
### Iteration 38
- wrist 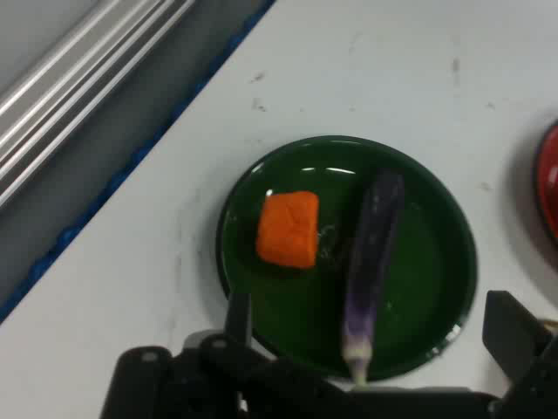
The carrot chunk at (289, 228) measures 2.0 inches across.

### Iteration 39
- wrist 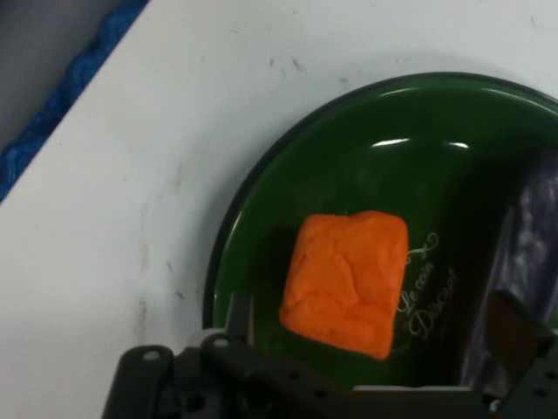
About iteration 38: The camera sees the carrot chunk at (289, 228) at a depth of 16.9 inches.
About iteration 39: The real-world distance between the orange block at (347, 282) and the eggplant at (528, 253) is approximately 3.3 inches.
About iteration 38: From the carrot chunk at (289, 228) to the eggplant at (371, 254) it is 2.8 inches.
